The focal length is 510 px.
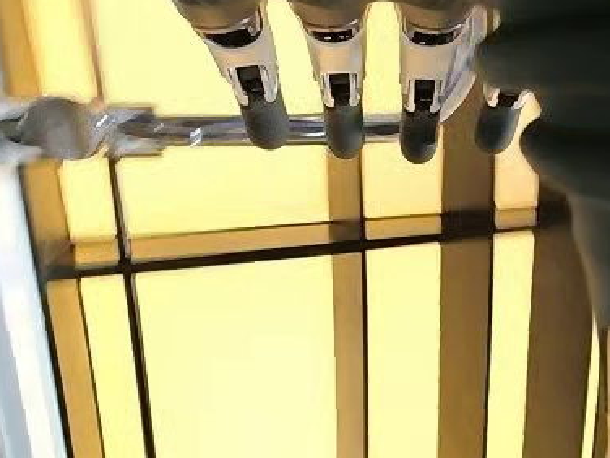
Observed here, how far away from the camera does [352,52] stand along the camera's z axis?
15.7cm

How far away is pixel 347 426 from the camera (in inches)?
30.42

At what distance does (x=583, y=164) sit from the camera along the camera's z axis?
0.194 ft

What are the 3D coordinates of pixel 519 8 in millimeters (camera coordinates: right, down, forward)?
(25, -26, 59)

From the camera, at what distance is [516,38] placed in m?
0.061

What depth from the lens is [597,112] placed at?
5.6cm

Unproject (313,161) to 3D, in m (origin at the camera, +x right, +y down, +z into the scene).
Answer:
(0.014, -0.093, 0.713)

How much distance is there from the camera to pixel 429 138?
0.191m

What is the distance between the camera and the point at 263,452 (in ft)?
2.449

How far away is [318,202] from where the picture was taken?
0.723 m

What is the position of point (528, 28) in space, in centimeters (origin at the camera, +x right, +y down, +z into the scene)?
(2.7, -2.4, 5.9)

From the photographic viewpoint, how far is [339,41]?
0.150 meters

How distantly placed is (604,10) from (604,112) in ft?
0.036
